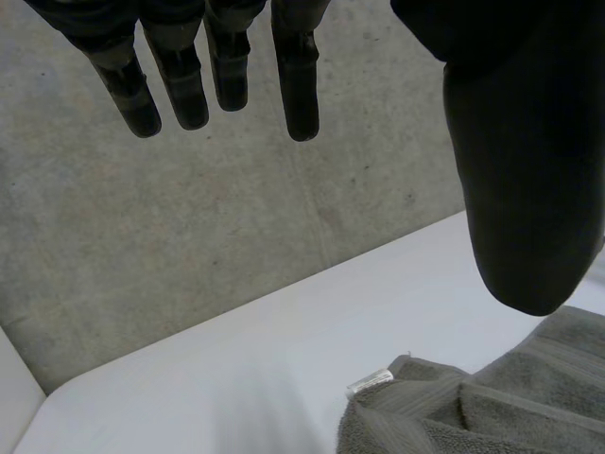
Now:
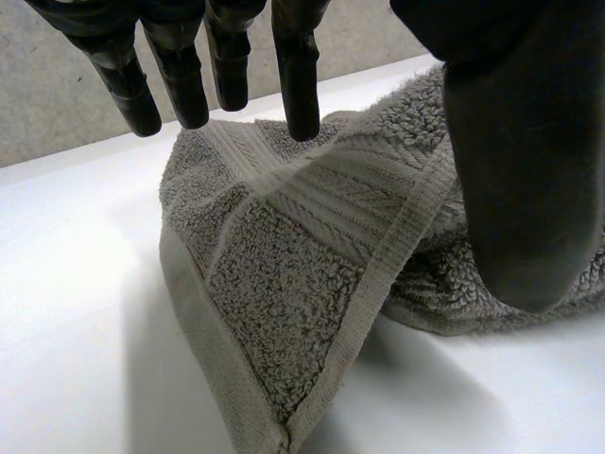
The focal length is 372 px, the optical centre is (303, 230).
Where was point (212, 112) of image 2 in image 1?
[324, 274]
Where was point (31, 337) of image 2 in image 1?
out of view
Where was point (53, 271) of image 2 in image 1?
out of view
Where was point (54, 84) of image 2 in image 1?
[195, 270]
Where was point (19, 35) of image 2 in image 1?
[173, 238]
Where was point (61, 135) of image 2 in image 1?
[199, 310]
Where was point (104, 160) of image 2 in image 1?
[244, 354]
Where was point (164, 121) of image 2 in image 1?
[282, 286]
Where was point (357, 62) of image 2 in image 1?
[455, 205]
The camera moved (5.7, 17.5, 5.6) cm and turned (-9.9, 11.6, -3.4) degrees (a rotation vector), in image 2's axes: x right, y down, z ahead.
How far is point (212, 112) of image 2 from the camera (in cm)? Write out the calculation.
Same point in image 1: (324, 274)
Lens distortion: small
With the camera's turn undone = (324, 274) rotated by (9.9, -11.6, 3.4) degrees = (247, 208)
Shift in y = 208 - 112 = 96 px
Pixels from centre = 208 - 230 = -22 px
Depth = (focal length * move down - pixels from centre * move ahead) / shift = (372 * 17.5 - (-22) * 5.6) / 96 = (6510 - (-123.2)) / 96 = 6633.2 / 96 = 69.1 cm
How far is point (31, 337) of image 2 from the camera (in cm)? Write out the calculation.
Same point in image 1: out of view, so can't triangulate
Depth by eye ~ 18.2 cm
